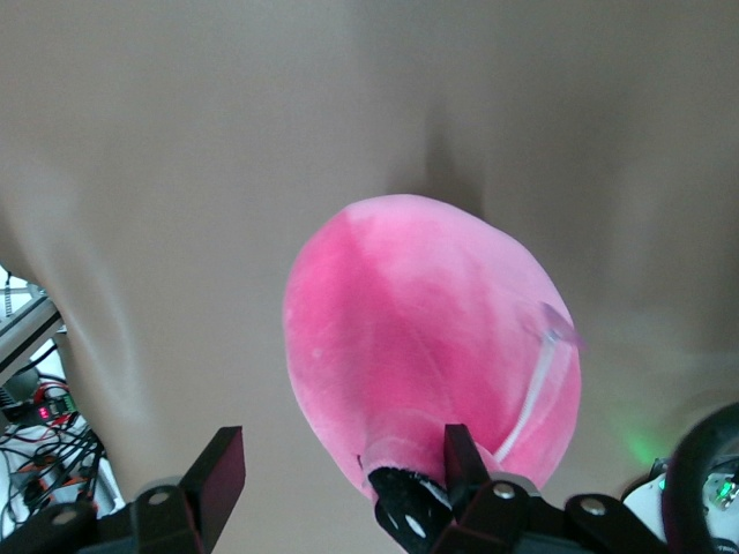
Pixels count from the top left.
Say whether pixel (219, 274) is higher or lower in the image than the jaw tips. higher
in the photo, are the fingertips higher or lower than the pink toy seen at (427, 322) lower
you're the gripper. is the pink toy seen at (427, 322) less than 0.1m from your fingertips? yes
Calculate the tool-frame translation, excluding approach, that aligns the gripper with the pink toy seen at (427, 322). right by 0.034m, up by 0.039m
